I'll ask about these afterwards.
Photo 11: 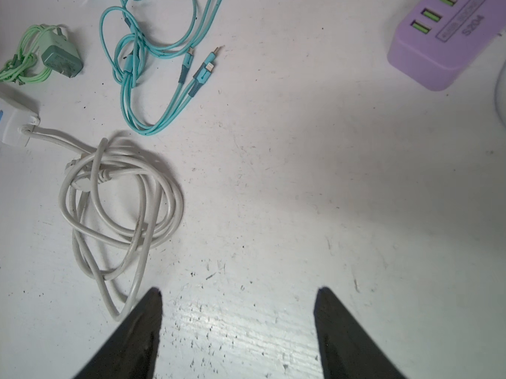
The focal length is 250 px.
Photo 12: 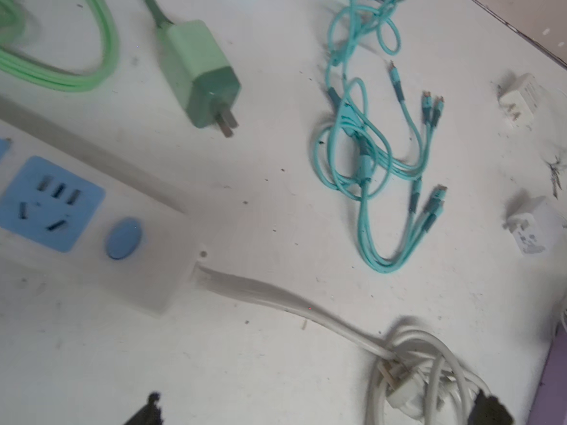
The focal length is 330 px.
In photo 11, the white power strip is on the left.
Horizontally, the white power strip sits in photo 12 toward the left.
